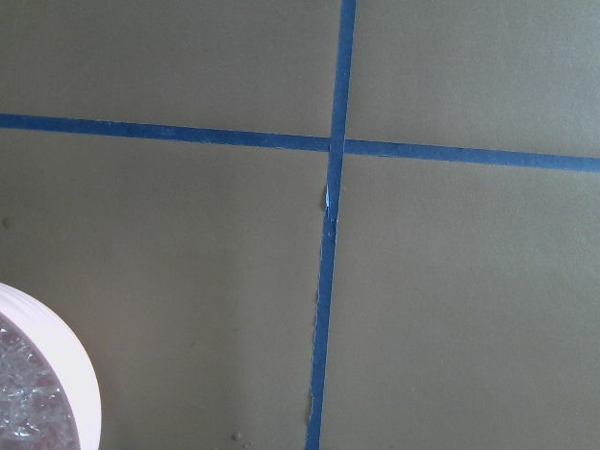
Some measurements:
If I'm looking through this camera, how far away is point (x=307, y=165)?
[A] 32.1cm
[B] 128.9cm
[C] 64.3cm
Answer:
A
Figure out whether point (x=84, y=355) or point (x=317, y=228) is nearer the camera.
[A] point (x=317, y=228)
[B] point (x=84, y=355)
Answer:
B
What's the depth of point (x=526, y=110) in this frame?
[A] 19.2cm
[B] 32.3cm
[C] 54.2cm
Answer:
B
How far is point (x=407, y=132) from where the picture was taken?
[A] 303.2cm
[B] 67.9cm
[C] 143.5cm
[D] 32.1cm
Answer:
D
the depth at point (x=171, y=403)?
[A] 33.1cm
[B] 17.5cm
[C] 62.5cm
Answer:
A
